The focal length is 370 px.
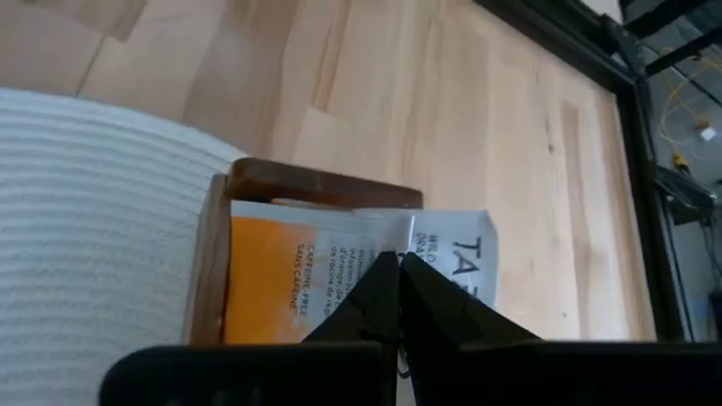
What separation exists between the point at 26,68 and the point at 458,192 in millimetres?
222

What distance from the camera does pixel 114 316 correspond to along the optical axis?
13.3 cm

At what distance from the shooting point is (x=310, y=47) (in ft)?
0.708

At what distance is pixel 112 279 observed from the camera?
137 mm

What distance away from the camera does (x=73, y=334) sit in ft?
0.416

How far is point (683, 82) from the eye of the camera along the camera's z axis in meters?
2.969

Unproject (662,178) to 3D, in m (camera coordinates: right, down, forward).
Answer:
(0.272, -0.023, 0.333)

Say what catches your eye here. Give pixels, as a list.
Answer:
- wooden box (214, 248)

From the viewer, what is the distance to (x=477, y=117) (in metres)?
0.270

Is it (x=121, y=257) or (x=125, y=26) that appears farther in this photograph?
(x=125, y=26)

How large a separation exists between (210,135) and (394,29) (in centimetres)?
15.5

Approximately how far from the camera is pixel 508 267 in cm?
23.9

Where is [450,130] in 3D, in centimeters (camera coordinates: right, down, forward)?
(5.7, -5.1, 25.2)

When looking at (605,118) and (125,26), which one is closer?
(125,26)

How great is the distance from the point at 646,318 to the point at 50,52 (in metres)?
0.420

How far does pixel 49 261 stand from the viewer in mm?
130

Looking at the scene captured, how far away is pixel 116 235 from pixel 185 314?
41mm
